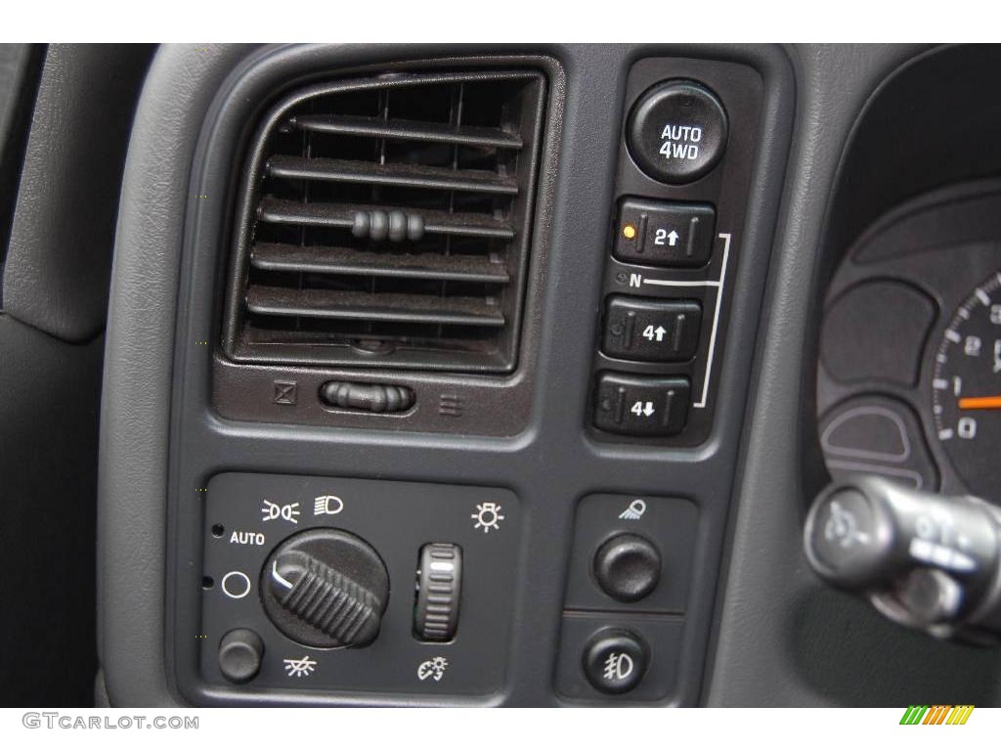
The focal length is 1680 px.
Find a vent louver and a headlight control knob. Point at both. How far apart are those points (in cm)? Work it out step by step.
Vent louver: at (389, 223), depth ≈ 51.9 cm
Headlight control knob: at (326, 589), depth ≈ 54.3 cm
Gap in the image plane ≈ 11.8 cm
Depth gap = 54.3 − 51.9 = 2.4 cm
Straight-line distance = √(gap in the image plane² + depth gap²) = √(11.8² + 2.4²) = 12.0 cm
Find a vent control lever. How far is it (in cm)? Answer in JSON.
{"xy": [367, 397], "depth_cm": 53.3}
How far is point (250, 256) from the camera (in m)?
0.521
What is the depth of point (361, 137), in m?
0.524
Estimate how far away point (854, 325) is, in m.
0.607
